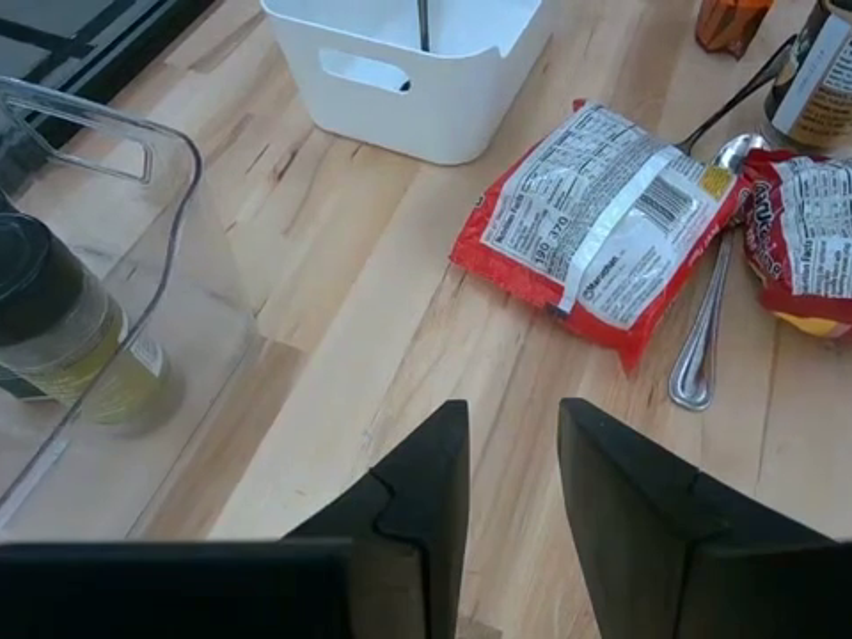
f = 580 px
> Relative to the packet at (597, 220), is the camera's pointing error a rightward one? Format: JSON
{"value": "no"}
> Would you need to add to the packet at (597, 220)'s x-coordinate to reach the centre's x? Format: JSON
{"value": "no"}
